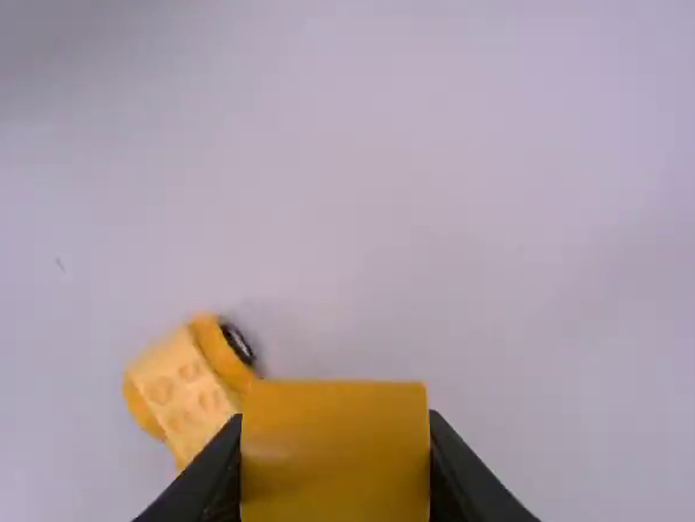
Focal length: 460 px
What's the distance from my viewpoint to the yellow block @ (337, 458) in centimetres? Return JSON. Answer: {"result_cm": 7.5}
Of point (375, 389) and point (430, 118), which is a longer way from the camera? Return JSON. Answer: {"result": "point (430, 118)"}
Could you estimate how far point (639, 401) is from the camera in centimetres? Return JSON. Answer: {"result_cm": 24.2}
Please tell me the depth of point (567, 363) as seen from the camera. Use centimetres. Return JSON. Answer: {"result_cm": 24.5}
What is the depth value of point (103, 456) in centimetres? Return JSON. Answer: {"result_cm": 23.6}
Estimate how far from the lens point (409, 476) is. Use centimetres. Return JSON. Answer: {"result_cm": 7.5}
How far away from the viewer does point (414, 323) sit in centimetres? Return JSON. Answer: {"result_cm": 24.9}
What is the direct line distance between the yellow block @ (337, 458) and point (567, 363) in centimetres? Return JSON. Answer: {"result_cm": 20.8}
